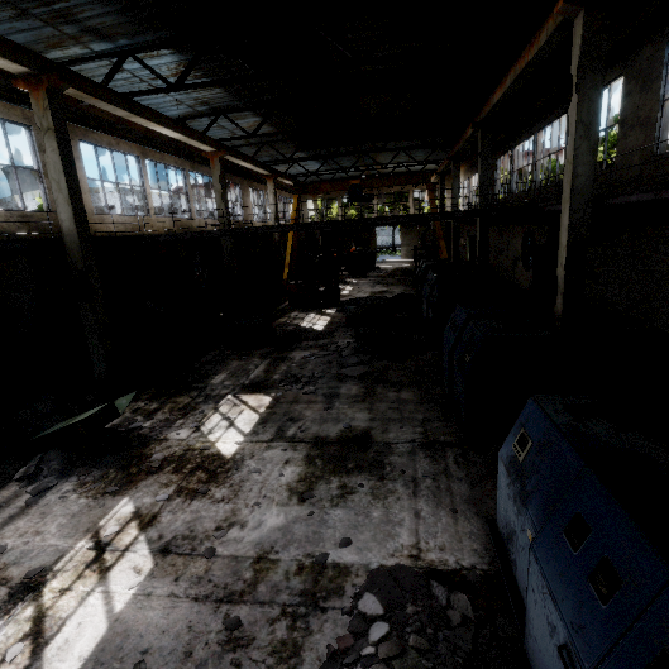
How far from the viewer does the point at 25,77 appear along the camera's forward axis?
32.1 feet

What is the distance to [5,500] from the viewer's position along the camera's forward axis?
6318mm

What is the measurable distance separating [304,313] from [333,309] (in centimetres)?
149

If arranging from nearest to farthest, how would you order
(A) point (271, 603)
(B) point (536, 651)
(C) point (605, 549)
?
(C) point (605, 549) < (B) point (536, 651) < (A) point (271, 603)

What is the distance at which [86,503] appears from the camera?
6.08 metres

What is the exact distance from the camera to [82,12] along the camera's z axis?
10455 millimetres

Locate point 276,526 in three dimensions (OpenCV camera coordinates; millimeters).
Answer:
(-773, 2546, 5310)

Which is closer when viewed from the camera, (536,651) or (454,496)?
(536,651)

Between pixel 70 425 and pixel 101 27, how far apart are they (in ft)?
36.2

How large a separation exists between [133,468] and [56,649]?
10.7ft

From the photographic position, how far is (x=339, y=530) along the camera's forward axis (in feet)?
16.9

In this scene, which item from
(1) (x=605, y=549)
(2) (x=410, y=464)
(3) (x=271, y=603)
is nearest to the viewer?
(1) (x=605, y=549)

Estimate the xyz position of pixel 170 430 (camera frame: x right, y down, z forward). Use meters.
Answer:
(-3.38, 1.98, 8.27)

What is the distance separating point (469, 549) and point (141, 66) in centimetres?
1685

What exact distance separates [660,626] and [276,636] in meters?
3.18

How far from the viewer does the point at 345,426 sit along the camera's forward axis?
785cm

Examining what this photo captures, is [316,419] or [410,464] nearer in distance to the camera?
[410,464]

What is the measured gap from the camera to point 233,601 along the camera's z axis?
4.25m

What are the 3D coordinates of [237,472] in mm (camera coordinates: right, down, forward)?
(-1608, 2277, 6624)

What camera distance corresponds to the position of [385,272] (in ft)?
114

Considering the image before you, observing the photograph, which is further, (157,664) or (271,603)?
(271,603)

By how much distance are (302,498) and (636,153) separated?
12.9 meters

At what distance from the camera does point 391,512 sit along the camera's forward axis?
17.8ft
